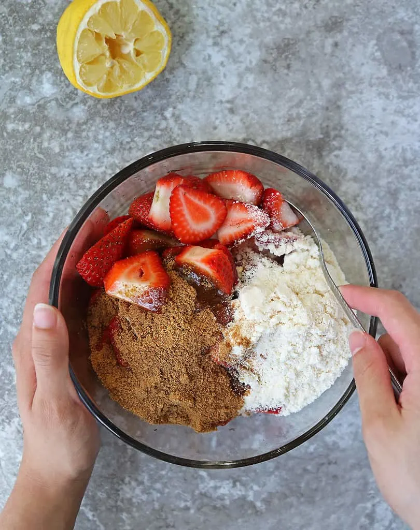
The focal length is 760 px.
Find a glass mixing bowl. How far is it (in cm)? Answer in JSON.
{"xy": [75, 298], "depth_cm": 46.4}
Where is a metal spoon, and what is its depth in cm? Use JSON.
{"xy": [343, 303], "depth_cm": 44.1}
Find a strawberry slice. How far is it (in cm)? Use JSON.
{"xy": [104, 255], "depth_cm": 44.6}
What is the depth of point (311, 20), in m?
0.511
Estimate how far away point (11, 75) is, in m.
0.512
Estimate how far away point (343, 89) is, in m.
0.511
